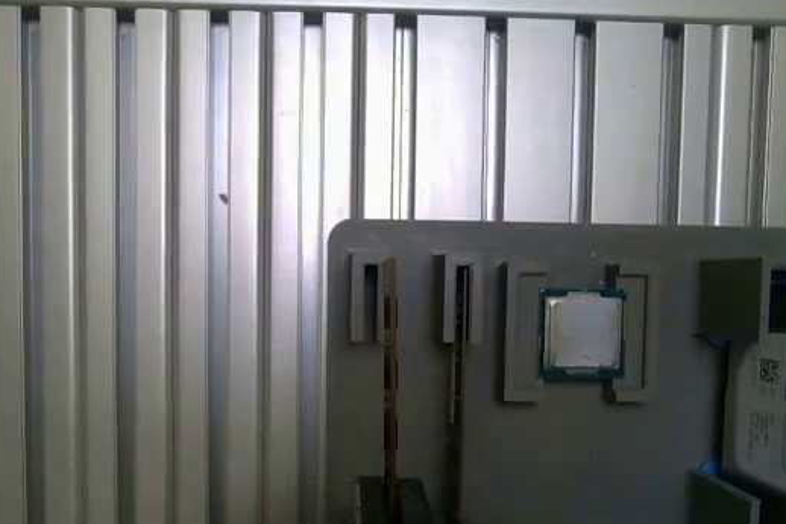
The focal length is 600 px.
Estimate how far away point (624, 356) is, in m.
0.247
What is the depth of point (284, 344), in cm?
26.0
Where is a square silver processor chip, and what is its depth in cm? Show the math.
Pixel: (581, 340)
Edge pixels: (581, 378), (583, 291)
Size in pixels = √((583 − 581)² + (378 − 291)²) = 87 px
Physical size ≈ 3.6 cm
Depth = focal length × physical size ÷ size in pixels = 600 × 3.6 ÷ 87 = 24.8 cm
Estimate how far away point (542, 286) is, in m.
0.245
